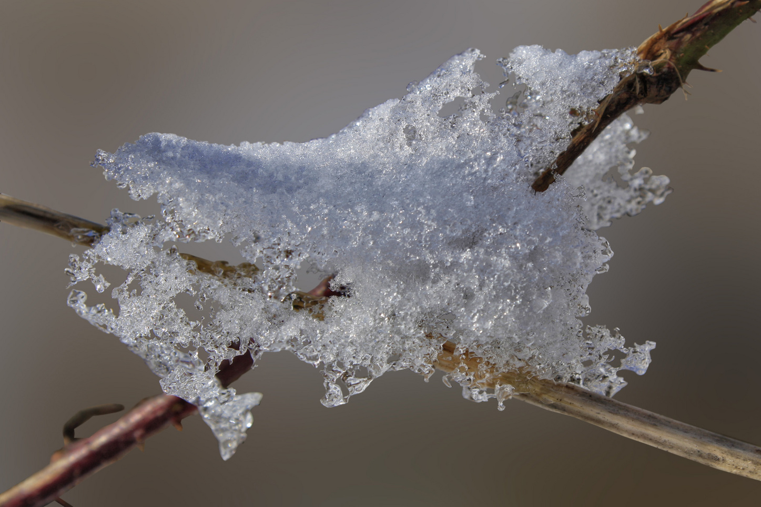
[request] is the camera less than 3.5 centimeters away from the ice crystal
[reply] No.
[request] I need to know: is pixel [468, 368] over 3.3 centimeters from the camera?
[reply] Yes.
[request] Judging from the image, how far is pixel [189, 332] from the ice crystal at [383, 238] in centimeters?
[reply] Roughly 2.8 centimeters in a straight line.
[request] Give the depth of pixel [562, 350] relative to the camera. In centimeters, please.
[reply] The depth is 8.1 centimeters.
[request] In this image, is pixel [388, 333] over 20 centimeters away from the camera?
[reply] No.
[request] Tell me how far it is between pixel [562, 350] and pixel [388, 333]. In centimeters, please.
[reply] My estimate is 2.3 centimeters.
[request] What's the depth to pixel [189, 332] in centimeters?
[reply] Approximately 7.9 centimeters.
